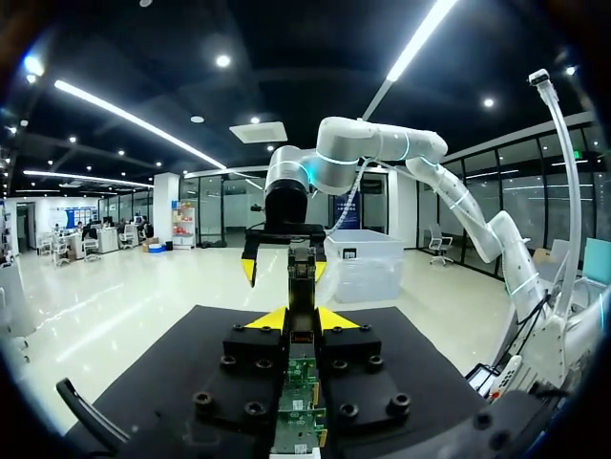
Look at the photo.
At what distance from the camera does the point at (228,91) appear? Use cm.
208.5
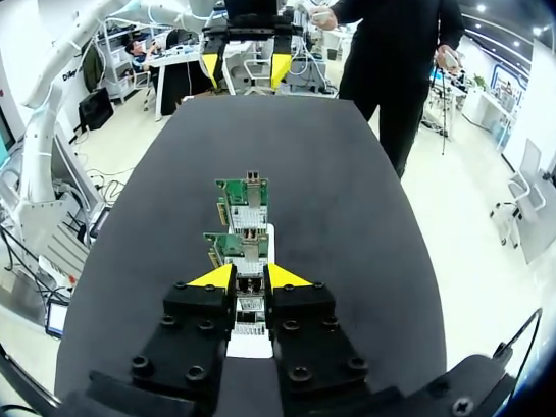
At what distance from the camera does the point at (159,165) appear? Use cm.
48.6
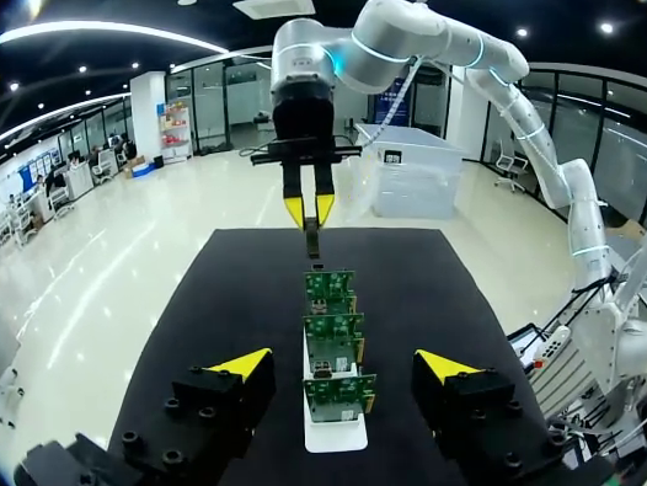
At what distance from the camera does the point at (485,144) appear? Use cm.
464.5
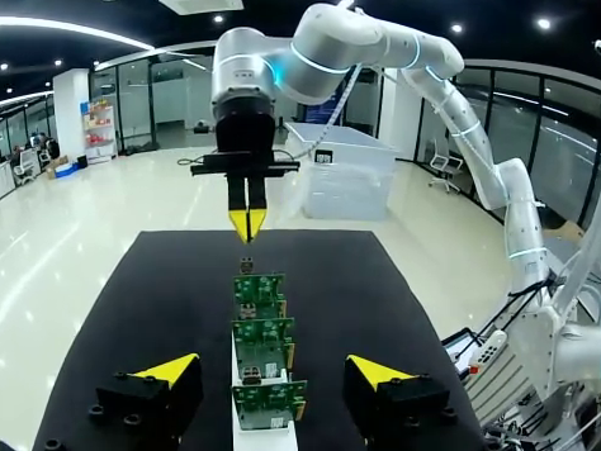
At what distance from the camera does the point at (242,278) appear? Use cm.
31.9
